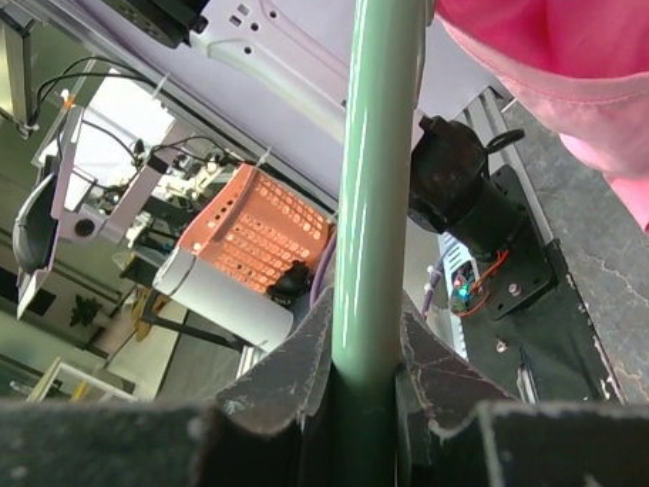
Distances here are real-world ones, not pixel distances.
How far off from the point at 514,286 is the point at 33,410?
18.66 inches

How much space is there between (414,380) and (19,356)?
5758 mm

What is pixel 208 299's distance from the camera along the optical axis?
2.623ft

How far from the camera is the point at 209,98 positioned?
31.68 inches

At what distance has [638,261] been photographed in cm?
39.1

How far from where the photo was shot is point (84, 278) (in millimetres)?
5228

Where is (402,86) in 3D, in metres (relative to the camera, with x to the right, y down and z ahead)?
(0.012, -0.025, 0.088)

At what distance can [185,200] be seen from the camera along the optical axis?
4.656ft

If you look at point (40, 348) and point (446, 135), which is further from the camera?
point (40, 348)

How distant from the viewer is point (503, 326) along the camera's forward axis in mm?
469

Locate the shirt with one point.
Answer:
(599, 24)

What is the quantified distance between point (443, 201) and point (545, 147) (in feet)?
0.60

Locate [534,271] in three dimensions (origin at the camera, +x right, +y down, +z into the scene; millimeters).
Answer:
(182, 24, 468)

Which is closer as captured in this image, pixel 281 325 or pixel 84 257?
pixel 281 325

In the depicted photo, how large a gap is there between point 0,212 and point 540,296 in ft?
18.43

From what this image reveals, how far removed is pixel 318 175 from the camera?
0.87m

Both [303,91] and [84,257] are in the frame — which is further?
[84,257]

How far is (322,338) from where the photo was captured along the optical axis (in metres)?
0.11
